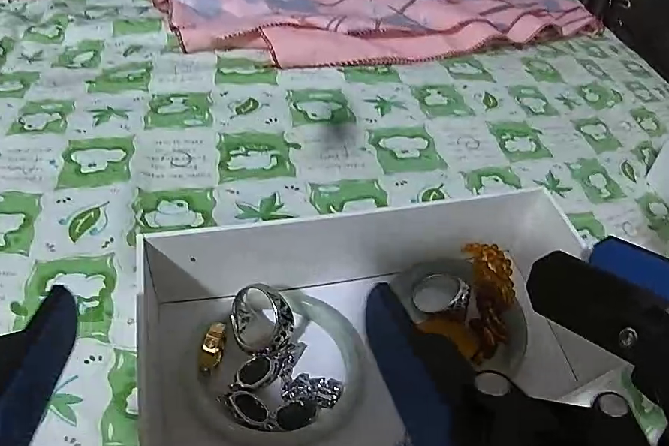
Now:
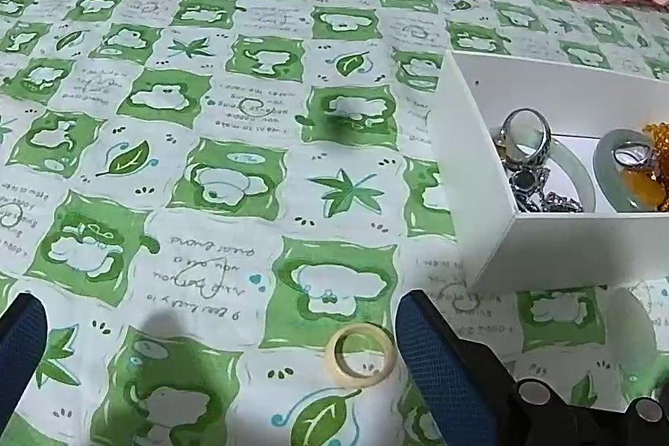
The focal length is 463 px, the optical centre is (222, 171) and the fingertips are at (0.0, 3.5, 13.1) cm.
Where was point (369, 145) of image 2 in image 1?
[78, 337]
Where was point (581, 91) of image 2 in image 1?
[351, 236]
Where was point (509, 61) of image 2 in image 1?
[231, 227]
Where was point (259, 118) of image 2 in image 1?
out of view
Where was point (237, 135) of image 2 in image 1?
out of view
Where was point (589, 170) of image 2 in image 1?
[361, 335]
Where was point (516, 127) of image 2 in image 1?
[244, 309]
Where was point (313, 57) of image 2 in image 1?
[48, 217]
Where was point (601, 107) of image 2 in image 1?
[391, 242]
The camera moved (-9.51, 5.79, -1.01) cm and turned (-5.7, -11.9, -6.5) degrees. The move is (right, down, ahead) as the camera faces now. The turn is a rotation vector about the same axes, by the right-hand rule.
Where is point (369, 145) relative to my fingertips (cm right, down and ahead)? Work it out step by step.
In image 1: (78, 337)
Lens distortion: too large to triangulate
Depth ≈ 20.3 cm
Right of the camera ≈ 6.6 cm
Down from the camera ≈ -1.2 cm
From the fingertips = (right, down, depth) - fingertips = (6.6, -1.2, 20.3) - (0.0, 3.5, 13.1) = (6.6, -4.7, 7.2) cm
Between the fingers? no
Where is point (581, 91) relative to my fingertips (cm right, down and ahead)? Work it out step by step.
In image 1: (351, 236)
Lens distortion: too large to triangulate
Depth ≈ 17.8 cm
Right of the camera ≈ 18.0 cm
Down from the camera ≈ -4.0 cm
From the fingertips = (right, down, depth) - fingertips = (18.0, -4.0, 17.8) - (0.0, 3.5, 13.1) = (18.0, -7.5, 4.7) cm
Between the fingers? no
